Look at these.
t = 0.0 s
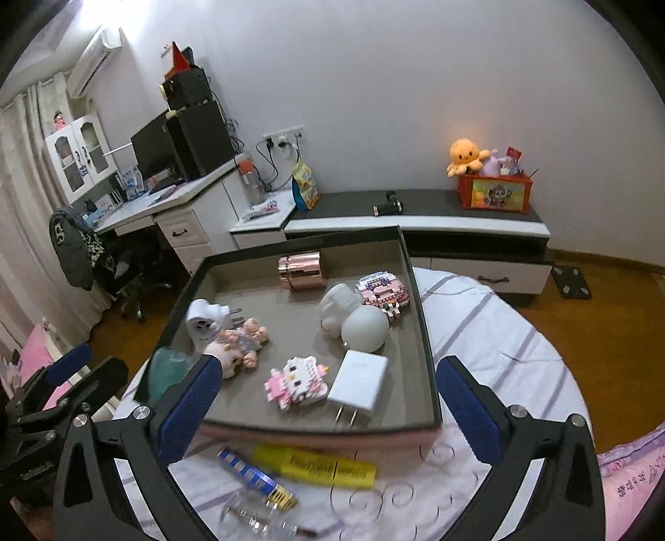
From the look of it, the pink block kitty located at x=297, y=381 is 21 cm from the camera.
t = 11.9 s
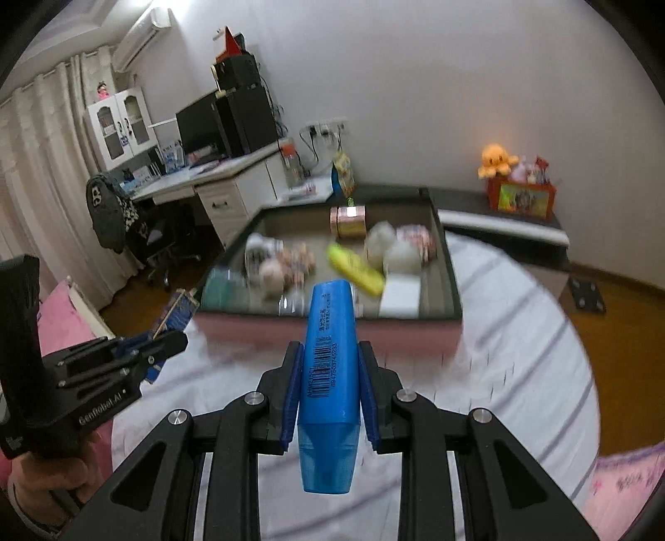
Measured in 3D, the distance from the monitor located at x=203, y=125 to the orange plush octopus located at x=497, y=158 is 167 cm.
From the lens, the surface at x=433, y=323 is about 19 cm away.
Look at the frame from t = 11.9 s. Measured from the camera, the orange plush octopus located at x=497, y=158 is 82 cm away.
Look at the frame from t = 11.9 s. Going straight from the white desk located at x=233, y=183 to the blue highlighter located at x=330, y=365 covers 116 cm.
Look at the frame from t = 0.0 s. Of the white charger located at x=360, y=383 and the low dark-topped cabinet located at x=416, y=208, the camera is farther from the low dark-topped cabinet.
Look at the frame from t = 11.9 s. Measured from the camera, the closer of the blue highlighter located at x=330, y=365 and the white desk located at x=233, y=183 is the blue highlighter.
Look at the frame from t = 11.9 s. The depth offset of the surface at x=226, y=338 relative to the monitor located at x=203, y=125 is -101 cm.
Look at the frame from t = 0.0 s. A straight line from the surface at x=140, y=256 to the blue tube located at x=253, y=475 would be 185 cm long.
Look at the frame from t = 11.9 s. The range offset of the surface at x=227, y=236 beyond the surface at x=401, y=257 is 106 cm.
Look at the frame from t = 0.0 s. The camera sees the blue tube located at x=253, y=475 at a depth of 16 cm.
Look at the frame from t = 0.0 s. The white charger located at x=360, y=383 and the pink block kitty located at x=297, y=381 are 5 cm apart.
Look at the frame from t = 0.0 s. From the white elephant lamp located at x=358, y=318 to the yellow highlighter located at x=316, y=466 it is 13 cm.
